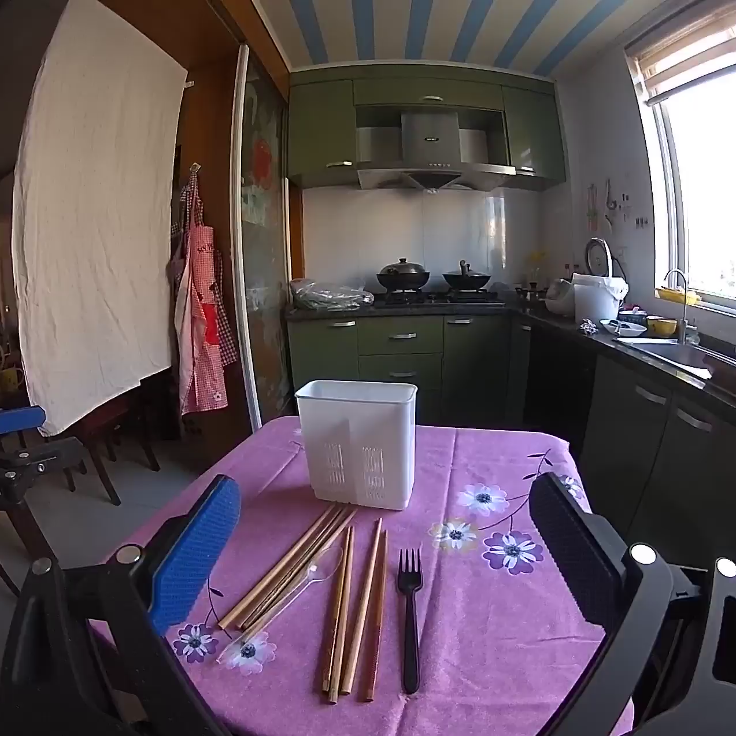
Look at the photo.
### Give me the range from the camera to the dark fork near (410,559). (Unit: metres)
0.362

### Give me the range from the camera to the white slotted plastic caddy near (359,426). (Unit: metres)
0.418

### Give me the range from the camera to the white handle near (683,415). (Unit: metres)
0.630

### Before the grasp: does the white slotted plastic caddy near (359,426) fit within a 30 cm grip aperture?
yes

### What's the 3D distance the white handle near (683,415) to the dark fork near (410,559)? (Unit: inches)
30.0

